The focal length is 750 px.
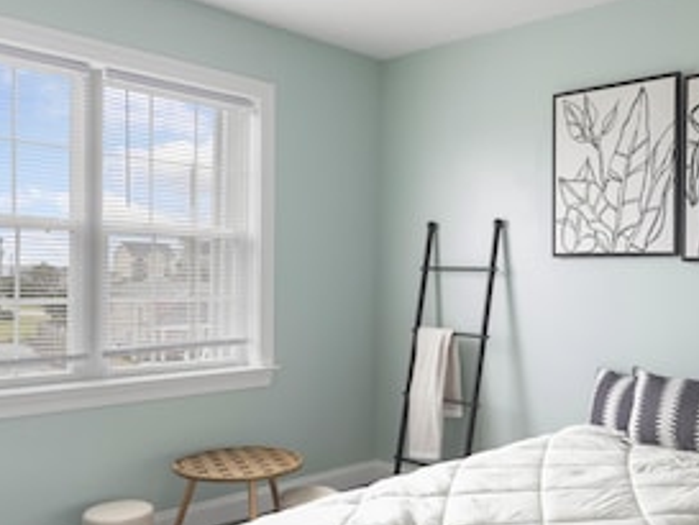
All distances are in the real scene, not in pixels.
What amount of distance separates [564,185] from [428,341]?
1115 millimetres

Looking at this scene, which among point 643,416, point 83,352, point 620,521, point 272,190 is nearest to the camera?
point 620,521

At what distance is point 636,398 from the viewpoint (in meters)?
2.91

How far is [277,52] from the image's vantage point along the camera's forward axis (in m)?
4.10

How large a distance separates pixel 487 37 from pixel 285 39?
3.57 feet

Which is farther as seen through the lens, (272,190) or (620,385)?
(272,190)

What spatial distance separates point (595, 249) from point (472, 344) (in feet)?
2.97

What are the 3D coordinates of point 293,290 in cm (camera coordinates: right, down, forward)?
(-28, 16, 416)

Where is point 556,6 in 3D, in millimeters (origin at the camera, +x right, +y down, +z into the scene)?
(1023, -1239, 3594)

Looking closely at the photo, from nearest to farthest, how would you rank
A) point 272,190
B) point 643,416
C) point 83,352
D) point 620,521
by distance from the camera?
point 620,521 < point 643,416 < point 83,352 < point 272,190

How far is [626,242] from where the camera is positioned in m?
3.34

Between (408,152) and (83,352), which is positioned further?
(408,152)

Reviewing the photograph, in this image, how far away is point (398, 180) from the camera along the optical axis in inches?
176

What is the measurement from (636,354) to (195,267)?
7.14 feet

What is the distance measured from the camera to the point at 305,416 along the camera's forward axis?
421 centimetres

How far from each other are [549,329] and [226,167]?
185 cm

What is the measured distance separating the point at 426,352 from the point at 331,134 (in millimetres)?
1355

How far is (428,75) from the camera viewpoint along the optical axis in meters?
4.32

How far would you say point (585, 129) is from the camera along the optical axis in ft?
11.5

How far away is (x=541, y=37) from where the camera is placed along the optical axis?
3760mm

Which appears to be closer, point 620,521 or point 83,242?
point 620,521

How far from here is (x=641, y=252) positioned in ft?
10.8

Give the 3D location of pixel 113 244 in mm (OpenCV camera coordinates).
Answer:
(-1041, -74, 3541)
